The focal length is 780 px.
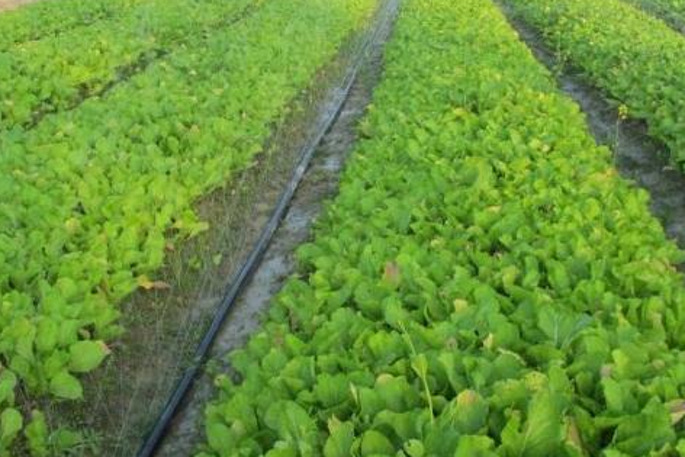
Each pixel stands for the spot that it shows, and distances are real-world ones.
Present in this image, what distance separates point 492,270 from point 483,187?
113 cm

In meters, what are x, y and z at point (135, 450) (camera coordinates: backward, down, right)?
(-4.37, 1.24, -1.16)

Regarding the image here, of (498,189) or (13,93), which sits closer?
(498,189)

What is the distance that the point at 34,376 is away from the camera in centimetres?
382

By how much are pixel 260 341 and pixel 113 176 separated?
3.06 metres

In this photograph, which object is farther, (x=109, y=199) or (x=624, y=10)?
(x=624, y=10)

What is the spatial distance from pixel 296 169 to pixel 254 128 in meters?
0.75

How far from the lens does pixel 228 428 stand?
8.91ft

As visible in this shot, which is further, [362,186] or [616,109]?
[616,109]

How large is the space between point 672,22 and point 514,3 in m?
4.08

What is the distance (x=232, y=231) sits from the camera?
718 centimetres

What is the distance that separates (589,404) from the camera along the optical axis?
2.65 m

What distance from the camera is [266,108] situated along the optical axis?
888 cm

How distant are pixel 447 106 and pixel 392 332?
4.24 m

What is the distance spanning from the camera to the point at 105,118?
7218mm

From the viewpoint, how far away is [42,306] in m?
4.11

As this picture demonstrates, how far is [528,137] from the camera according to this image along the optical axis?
5964 millimetres

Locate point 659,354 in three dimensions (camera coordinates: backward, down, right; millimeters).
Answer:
(-2927, 470, 1179)

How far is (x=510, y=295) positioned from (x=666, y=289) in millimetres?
685

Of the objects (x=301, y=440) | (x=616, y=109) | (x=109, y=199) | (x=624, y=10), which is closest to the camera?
(x=301, y=440)

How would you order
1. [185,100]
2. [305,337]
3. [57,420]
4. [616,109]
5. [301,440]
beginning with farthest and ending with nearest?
1. [616,109]
2. [185,100]
3. [57,420]
4. [305,337]
5. [301,440]

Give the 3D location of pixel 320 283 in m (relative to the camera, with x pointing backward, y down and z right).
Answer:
(-3.72, 0.26, -0.11)

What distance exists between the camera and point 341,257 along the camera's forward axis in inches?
159
